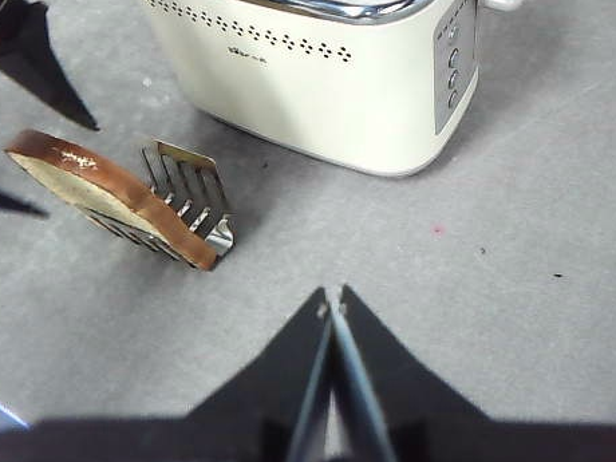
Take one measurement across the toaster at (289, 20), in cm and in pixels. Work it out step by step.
Physical span ~ 24.0 cm
Edge pixels: (149, 20), (477, 20)
Span in pixels = 477 - 149 = 328 px
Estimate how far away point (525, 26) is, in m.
0.57
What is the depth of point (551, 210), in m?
0.46
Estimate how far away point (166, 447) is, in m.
0.06
